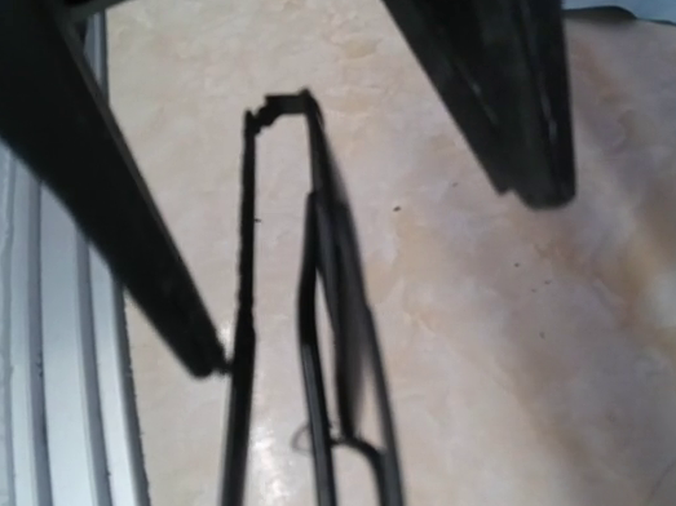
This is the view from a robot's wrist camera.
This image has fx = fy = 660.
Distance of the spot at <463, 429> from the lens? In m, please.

0.222

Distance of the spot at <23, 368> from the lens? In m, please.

0.286

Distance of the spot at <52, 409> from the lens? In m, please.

0.271

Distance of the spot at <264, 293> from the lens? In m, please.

0.271

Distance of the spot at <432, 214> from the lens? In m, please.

0.268

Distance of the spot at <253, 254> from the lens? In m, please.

0.282

